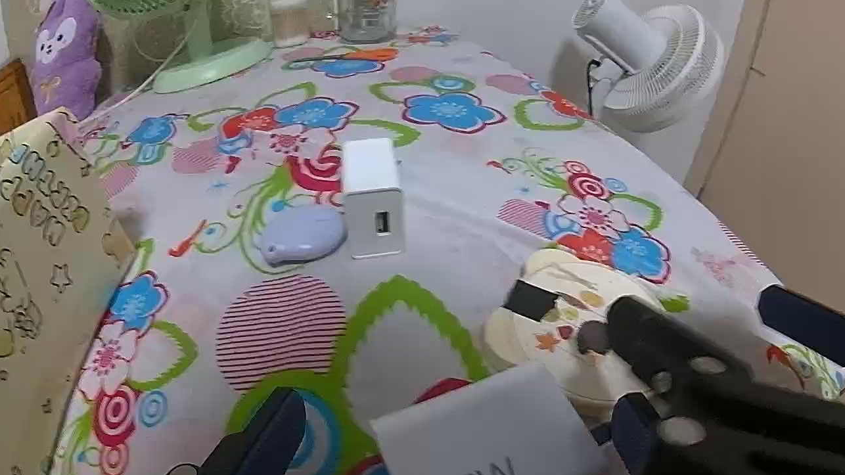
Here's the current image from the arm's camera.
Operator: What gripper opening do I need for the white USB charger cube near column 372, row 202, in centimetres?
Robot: 2.6 centimetres
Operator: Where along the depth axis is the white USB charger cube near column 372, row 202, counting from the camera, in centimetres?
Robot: 16.5 centimetres
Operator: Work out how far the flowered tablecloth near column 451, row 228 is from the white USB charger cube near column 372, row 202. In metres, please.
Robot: 0.049 metres
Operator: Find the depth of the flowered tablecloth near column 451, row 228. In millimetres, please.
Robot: 201 millimetres
